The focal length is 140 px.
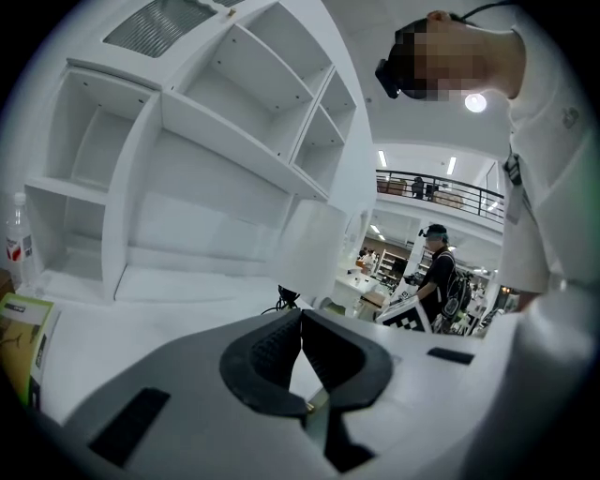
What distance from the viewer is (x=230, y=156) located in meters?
0.475

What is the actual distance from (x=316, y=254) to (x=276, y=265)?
0.269 feet

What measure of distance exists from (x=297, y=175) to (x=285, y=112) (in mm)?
353

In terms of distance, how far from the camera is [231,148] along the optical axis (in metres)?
0.404

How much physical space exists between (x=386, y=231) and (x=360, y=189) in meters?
3.349

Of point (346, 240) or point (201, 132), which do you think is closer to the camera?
point (201, 132)

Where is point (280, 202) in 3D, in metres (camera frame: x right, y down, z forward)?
(-0.109, -0.216, 0.781)

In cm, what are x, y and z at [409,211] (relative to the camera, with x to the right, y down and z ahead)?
(305.0, -80.6, 335.1)

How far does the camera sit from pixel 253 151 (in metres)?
0.395

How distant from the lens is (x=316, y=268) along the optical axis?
25.4cm

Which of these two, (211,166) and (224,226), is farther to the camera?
(224,226)

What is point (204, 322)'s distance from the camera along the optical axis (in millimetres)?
313

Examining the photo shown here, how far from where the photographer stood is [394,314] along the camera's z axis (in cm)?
16.2

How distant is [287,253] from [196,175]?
19.61 inches

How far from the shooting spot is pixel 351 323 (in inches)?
2.99

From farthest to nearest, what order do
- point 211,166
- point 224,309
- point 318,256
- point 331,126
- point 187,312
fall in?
1. point 331,126
2. point 211,166
3. point 224,309
4. point 187,312
5. point 318,256

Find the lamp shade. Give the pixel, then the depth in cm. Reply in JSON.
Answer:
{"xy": [314, 248], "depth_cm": 25.4}

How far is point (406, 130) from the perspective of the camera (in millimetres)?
3333
